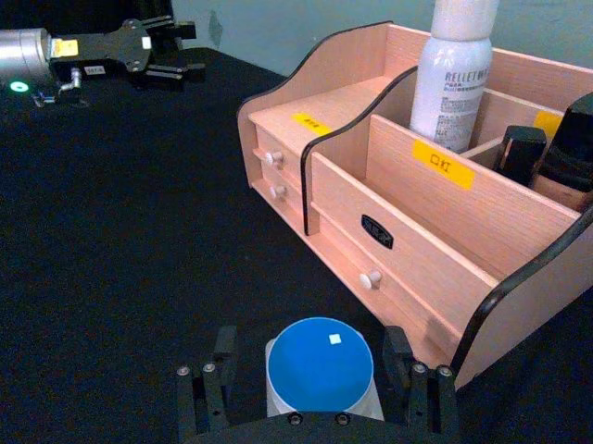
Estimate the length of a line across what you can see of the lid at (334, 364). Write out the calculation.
Physical size ~ 5.1 cm
Endpoints: (268, 364), (372, 364)
Size in the image = 372 - 268 = 104 px
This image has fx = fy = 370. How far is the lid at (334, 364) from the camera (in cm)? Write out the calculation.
Depth = focal length * physical size / size in the image = 370 * 5.1 / 104 = 18.1 cm
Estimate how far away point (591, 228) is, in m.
0.18
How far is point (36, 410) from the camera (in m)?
0.23
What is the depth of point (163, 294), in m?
0.30
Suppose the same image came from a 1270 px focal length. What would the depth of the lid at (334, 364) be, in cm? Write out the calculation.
Depth = focal length * physical size / size in the image = 1270 * 5.1 / 104 = 62.3 cm
